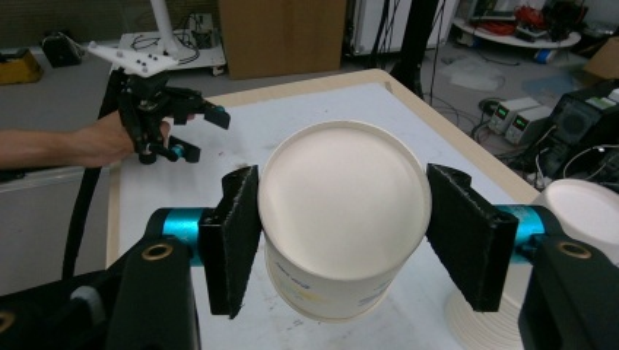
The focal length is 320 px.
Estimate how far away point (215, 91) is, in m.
1.919
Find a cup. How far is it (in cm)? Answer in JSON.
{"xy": [340, 212], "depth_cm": 9.2}
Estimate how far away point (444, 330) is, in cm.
31.0
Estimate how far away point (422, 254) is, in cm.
37.2
